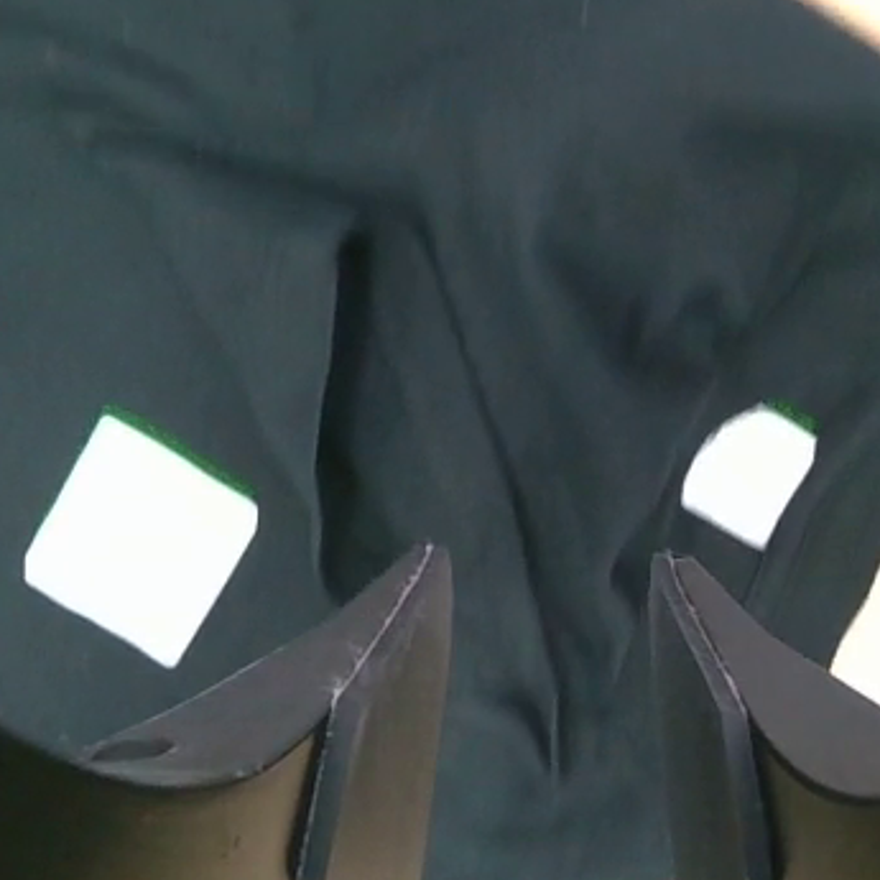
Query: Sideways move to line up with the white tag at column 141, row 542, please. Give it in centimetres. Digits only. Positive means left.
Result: 11.4
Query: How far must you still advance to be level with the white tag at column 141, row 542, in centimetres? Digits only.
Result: 7.5
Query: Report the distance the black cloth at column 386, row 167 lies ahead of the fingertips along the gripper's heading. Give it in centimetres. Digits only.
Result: 14.6
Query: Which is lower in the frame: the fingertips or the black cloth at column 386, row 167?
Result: the fingertips
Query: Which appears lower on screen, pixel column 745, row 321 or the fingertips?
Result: the fingertips
